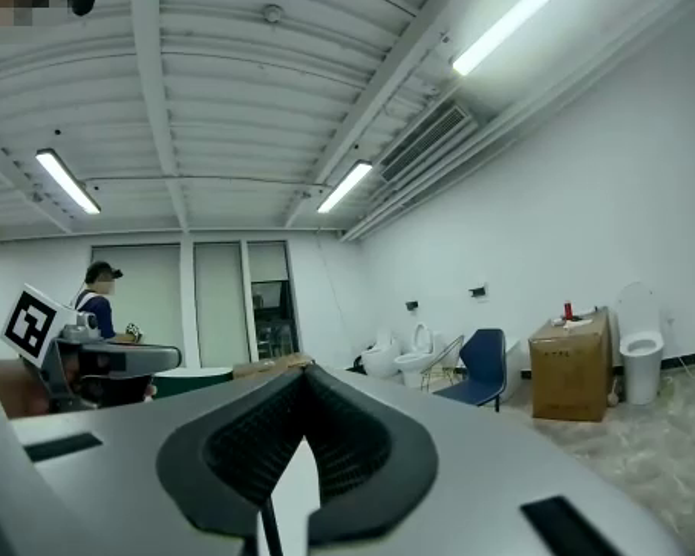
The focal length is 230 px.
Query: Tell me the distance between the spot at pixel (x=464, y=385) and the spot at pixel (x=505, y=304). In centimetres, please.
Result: 129
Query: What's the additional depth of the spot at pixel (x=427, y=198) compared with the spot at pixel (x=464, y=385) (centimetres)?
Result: 145
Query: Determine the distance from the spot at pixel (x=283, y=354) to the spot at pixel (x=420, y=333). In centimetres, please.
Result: 219
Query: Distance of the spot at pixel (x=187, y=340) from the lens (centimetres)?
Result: 299
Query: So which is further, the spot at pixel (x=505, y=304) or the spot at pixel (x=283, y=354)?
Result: spot at pixel (x=283, y=354)
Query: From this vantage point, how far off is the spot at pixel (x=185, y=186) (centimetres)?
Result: 231
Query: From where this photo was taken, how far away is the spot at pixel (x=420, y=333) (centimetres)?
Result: 323
